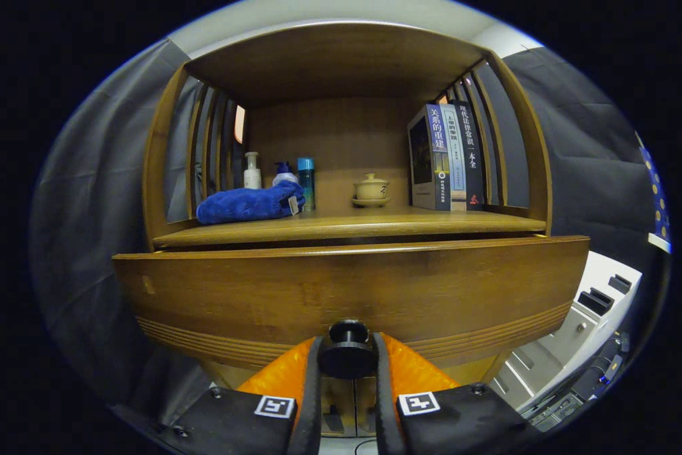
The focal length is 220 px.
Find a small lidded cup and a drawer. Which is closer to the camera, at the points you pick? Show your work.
Small lidded cup: pixel (371, 188), depth ~ 46.8 cm
Drawer: pixel (348, 291), depth ~ 16.5 cm
Depths: 16.5 < 46.8
Closer: drawer
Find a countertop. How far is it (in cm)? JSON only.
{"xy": [348, 226], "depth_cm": 22.4}
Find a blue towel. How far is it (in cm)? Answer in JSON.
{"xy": [248, 203], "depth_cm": 32.3}
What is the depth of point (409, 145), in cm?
49.5
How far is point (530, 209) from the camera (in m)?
0.24
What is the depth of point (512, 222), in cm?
22.4
